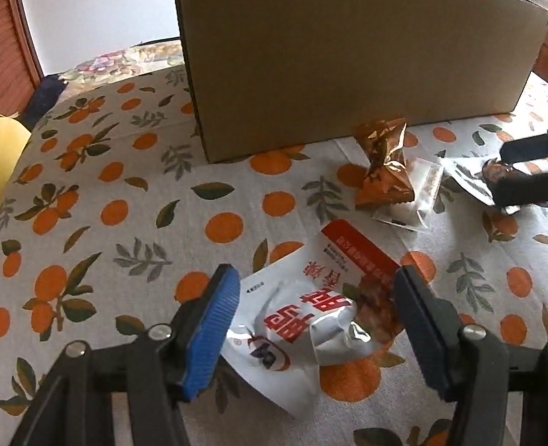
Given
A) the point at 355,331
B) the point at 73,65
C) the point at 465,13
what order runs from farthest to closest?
the point at 73,65, the point at 465,13, the point at 355,331

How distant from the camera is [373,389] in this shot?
0.379 ft

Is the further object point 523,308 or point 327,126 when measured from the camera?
point 327,126

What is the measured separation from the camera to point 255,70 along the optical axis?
15.3 cm

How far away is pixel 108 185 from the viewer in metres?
0.196

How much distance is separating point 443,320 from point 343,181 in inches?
4.89

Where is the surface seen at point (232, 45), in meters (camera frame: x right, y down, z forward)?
(-0.024, -0.088, 0.138)

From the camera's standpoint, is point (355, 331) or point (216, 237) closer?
point (355, 331)

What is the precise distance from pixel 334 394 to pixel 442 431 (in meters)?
0.053

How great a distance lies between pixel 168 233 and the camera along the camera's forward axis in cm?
17.1

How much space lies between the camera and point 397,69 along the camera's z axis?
17.2 cm

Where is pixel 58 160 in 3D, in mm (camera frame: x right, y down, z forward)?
(-191, -47, 219)

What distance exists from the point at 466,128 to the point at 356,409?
23.3 centimetres

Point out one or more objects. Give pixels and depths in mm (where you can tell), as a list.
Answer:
- brown foil snack (383, 168): 164 mm
- open cardboard box (360, 48): 154 mm
- pouch (472, 174): 181 mm
- small clear-wrapped snack (421, 196)

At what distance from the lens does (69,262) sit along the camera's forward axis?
6.28 inches

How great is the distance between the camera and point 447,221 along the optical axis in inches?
6.51

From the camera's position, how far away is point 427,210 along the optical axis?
6.12 inches

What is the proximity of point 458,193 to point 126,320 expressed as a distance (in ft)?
0.691
